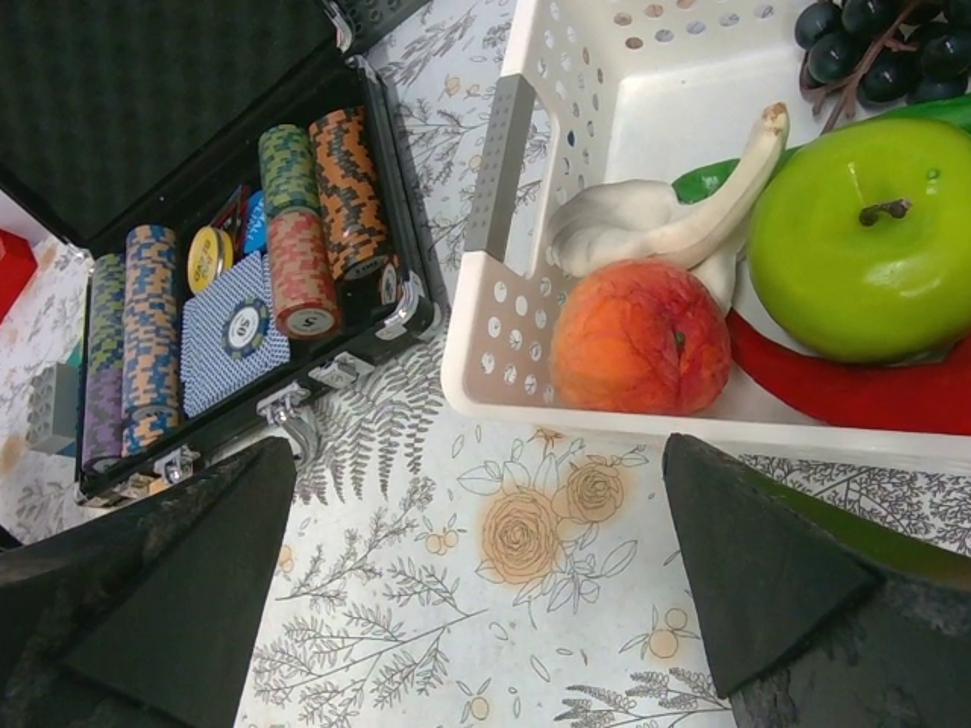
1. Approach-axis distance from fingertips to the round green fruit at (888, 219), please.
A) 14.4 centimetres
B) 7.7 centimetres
B)
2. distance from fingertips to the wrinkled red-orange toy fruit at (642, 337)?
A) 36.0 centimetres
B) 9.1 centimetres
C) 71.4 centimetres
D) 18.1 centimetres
B)
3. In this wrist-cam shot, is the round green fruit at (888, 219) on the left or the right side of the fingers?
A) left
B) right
B)
